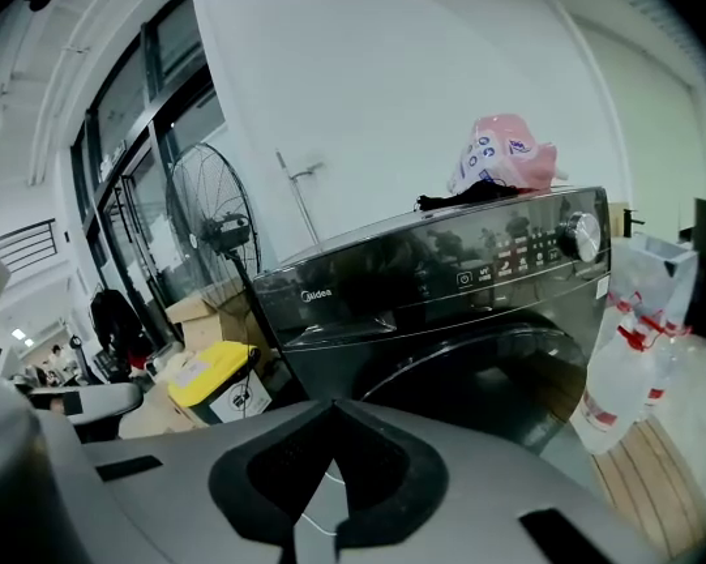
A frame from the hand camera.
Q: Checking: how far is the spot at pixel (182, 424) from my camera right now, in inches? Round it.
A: Looks like 37 inches.
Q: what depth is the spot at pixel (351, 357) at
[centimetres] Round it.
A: Close to 28 centimetres.
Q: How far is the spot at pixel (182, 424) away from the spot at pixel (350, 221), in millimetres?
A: They're about 1859 millimetres apart.
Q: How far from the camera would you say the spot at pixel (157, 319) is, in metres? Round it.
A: The spot at pixel (157, 319) sits about 1.71 metres away.
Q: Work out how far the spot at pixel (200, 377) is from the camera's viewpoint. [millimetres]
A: About 586 millimetres from the camera.
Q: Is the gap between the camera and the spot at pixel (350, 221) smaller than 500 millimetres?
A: no
